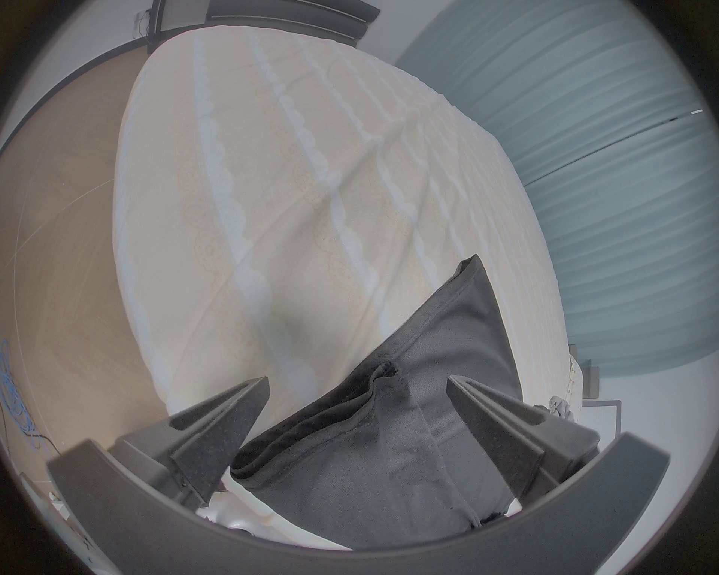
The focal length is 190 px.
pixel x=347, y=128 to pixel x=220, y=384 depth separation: 9 centimetres
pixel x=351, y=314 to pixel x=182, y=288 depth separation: 5 centimetres
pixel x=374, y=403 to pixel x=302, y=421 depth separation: 2 centimetres
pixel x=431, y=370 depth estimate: 15 centimetres
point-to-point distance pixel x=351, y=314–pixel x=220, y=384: 9 centimetres
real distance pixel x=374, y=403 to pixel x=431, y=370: 6 centimetres
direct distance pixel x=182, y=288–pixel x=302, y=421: 10 centimetres
